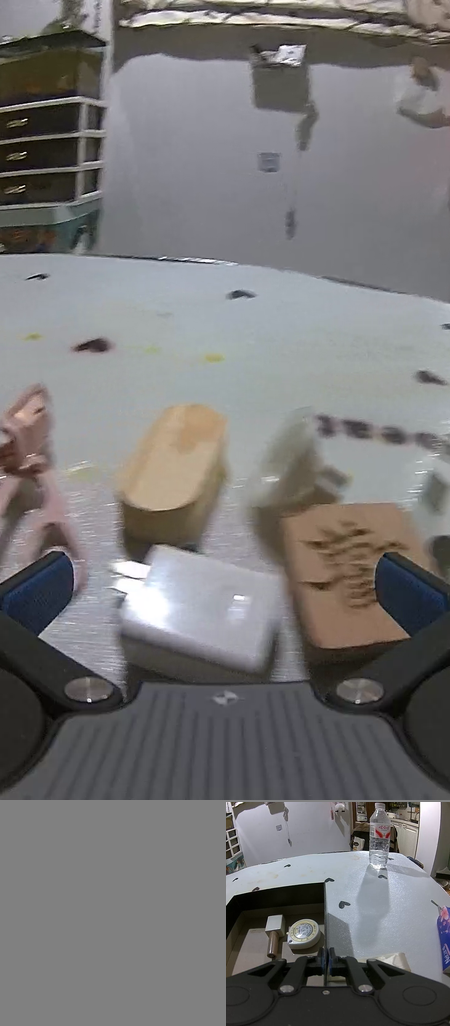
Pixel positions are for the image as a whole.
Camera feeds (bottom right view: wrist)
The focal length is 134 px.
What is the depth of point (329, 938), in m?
0.22
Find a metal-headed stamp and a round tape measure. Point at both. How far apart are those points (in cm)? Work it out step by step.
Metal-headed stamp: at (274, 931), depth ~ 21.7 cm
Round tape measure: at (304, 934), depth ~ 20.7 cm
Gap in the image plane ~ 5.6 cm
Depth gap = 21.7 - 20.7 = 1.0 cm
Distance = sqrt(gap in the image plane**2 + depth gap**2) = sqrt(5.6**2 + 1.0**2) = 5.7 cm
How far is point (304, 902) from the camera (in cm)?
24.9
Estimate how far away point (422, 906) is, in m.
0.26
